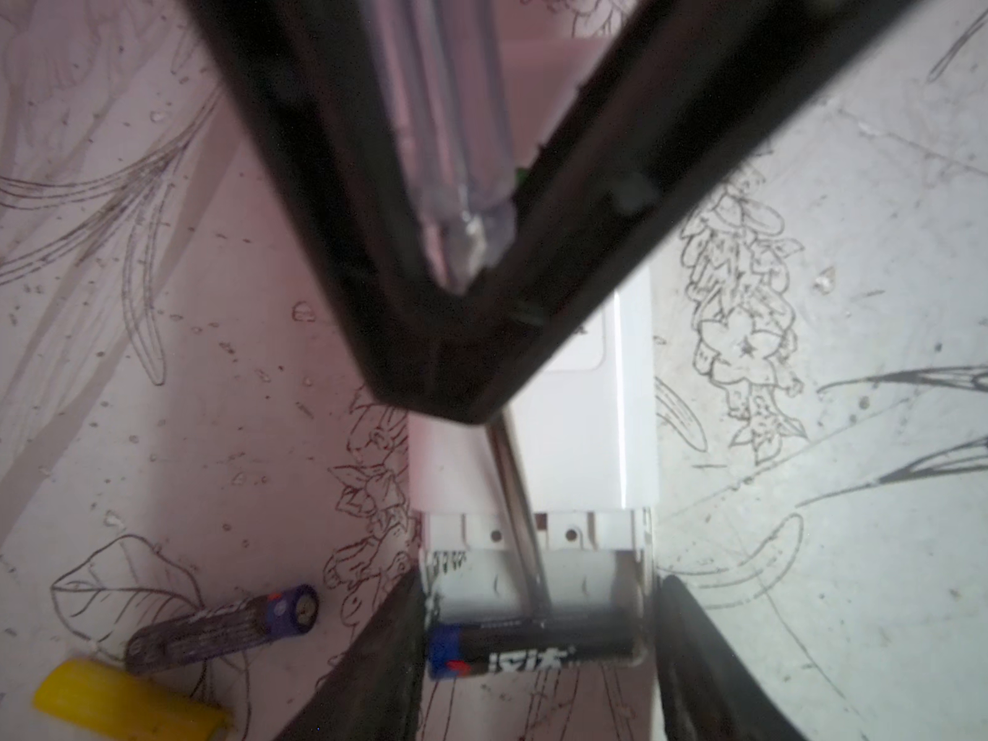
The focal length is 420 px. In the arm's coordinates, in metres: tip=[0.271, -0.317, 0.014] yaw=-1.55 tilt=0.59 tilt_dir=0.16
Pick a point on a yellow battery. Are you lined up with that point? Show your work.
Yellow battery: pixel (86, 693)
Spot straight below the gripper: (535, 603)
Error right in the image ≈ -0.105 m
Error up in the image ≈ -0.021 m
Image right, in the arm's axes = (cos(yaw), sin(yaw)) = (cos(-1.55), sin(-1.55)) = (0.021, -1.000)
Image up, in the arm's axes = (-sin(yaw), cos(yaw)) = (1.000, 0.021)
Move = error right * image right + error up * image up = -0.105 * (0.021, -1.000) + (-0.021) * (1.000, 0.021) = (-0.023, 0.105) m
Target = tip + move = (0.271, -0.317) + (-0.023, 0.105) = (0.248, -0.212) m
Distance to move = sqrt((-0.023)^2 + 0.105^2) = 0.107 m
Lined up (within 0.02 m)? 0.107 >= 0.02, so no
